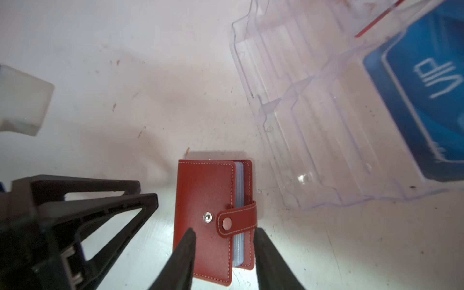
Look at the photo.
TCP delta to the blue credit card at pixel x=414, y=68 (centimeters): right: 11.7; up: 8.2; forward: 4.3
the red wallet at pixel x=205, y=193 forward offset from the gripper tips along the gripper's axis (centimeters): 6.3
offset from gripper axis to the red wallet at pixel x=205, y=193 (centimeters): left: 1.6; down: 2.7
